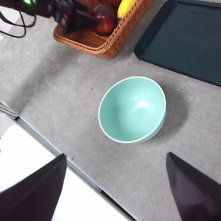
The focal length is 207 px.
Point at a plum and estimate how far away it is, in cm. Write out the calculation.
Location: (105, 20)
Opposite edges: (96, 19), (116, 19)
Apparent size = 116 − 96 = 20 px
Real size ≈ 4.3 cm
Distance = focal length × real size / apparent size = 207 × 4.3 / 20 = 44.5 cm
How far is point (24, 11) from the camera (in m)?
0.41
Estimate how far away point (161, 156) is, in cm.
34.4
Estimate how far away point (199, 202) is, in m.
0.08
